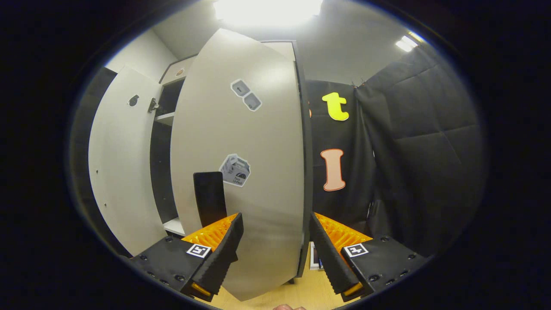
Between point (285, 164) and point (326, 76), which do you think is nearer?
point (285, 164)

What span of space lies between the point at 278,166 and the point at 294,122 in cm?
11.1

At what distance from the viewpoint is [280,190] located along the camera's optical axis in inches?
10.64

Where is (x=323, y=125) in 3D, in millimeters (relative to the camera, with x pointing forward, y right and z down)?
(843, 315, -240)

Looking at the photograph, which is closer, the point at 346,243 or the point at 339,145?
the point at 346,243

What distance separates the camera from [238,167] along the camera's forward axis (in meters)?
0.261

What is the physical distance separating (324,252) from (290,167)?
0.673ft

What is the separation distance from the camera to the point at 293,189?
0.895 feet

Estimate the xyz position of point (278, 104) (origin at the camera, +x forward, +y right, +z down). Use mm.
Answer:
(274, 5, -130)

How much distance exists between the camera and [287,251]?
0.267m

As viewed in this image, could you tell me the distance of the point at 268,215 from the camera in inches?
10.47

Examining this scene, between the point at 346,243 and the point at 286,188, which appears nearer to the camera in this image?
the point at 346,243

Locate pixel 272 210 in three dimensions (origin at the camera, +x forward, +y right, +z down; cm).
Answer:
(26.7, -0.7, 12.4)

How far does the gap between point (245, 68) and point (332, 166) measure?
0.776 m

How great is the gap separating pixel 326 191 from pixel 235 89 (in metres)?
0.806

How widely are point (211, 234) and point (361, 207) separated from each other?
103.1 centimetres

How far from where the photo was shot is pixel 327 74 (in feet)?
2.968

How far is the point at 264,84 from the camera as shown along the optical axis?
0.272 m

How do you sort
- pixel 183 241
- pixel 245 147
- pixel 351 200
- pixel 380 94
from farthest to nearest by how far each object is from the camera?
pixel 351 200 → pixel 380 94 → pixel 245 147 → pixel 183 241

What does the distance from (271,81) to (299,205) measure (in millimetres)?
324

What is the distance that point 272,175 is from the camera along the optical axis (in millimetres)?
269

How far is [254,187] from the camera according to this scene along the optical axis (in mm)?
264

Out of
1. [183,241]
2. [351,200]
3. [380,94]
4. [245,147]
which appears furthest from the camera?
[351,200]
